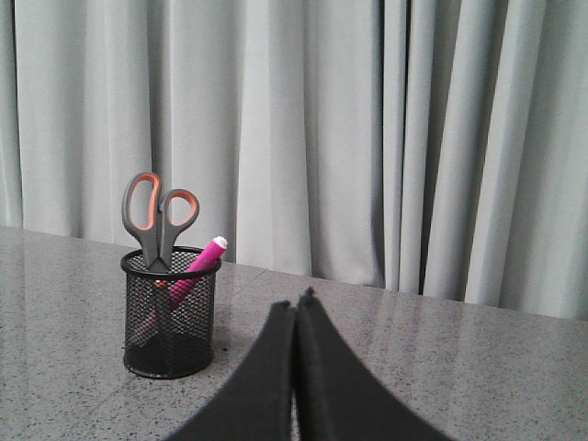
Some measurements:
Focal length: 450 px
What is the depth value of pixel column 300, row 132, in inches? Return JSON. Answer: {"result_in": 27.3}
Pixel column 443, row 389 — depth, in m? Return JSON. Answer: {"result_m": 0.416}
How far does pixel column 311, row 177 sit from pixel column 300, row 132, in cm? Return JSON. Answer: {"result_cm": 7.5}
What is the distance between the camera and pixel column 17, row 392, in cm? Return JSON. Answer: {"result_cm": 36.1}
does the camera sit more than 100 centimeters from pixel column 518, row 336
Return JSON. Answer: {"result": false}
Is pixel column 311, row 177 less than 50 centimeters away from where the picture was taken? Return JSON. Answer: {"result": false}
